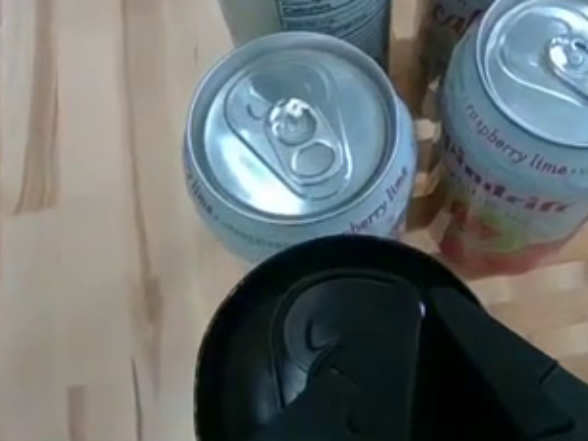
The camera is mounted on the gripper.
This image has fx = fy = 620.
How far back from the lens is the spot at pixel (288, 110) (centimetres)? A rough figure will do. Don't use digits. sixteen centimetres
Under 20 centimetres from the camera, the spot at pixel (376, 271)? yes
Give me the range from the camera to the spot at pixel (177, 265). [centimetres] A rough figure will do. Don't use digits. forty-six centimetres
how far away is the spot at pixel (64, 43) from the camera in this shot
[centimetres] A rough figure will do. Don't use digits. fifty-two centimetres
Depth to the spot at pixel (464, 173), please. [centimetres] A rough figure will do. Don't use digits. nineteen centimetres
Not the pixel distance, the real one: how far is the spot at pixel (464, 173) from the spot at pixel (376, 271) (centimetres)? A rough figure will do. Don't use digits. nine centimetres
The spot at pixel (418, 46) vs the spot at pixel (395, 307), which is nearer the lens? the spot at pixel (395, 307)
